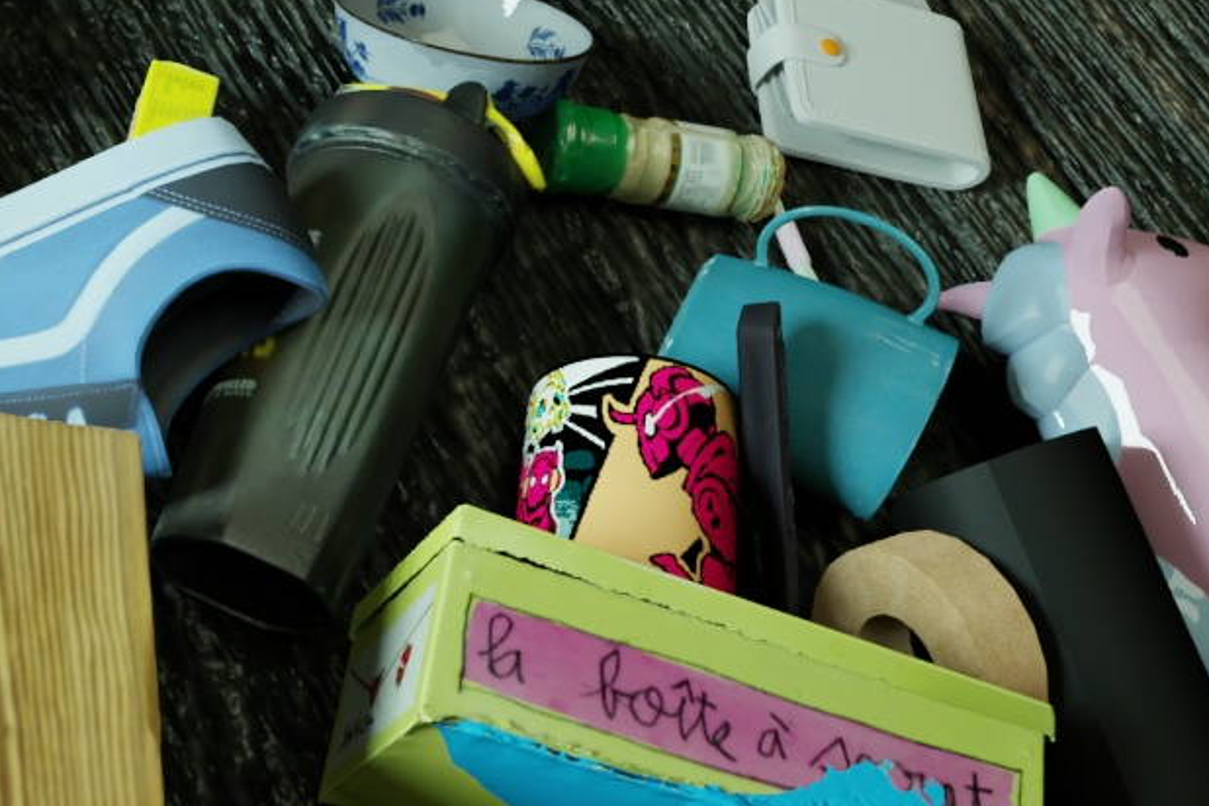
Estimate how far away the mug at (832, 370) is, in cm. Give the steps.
Edges: (700, 268), (934, 410)
Real span across the view ≈ 11.1 cm
Apparent span = √((934 − 700)² + (410 − 268)²) = 274 px
Focal length ≈ 1800 px
Depth = focal length × real span ÷ apparent span = 1800 × 11.1 ÷ 274 = 72.9 cm
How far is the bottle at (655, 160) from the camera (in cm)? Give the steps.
Edges: (526, 136), (785, 176)
Real span across the view ≈ 11.6 cm
Apparent span = √((785 − 526)² + (176 − 136)²) = 262 px
Depth = focal length × real span ÷ apparent span = 1800 × 11.6 ÷ 262 = 79.7 cm
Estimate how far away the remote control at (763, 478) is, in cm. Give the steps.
Edges: (761, 302), (773, 607)
Real span across the view ≈ 11.7 cm
Apparent span = √((773 − 761)² + (607 − 302)²) = 305 px
Depth = focal length × real span ÷ apparent span = 1800 × 11.7 ÷ 305 = 69.0 cm
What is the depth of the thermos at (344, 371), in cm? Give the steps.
Edges: (463, 83), (233, 615)
Real span across the view ≈ 21.8 cm
Apparent span = √((463 − 233)² + (615 − 83)²) = 580 px
Depth = focal length × real span ÷ apparent span = 1800 × 21.8 ÷ 580 = 67.7 cm
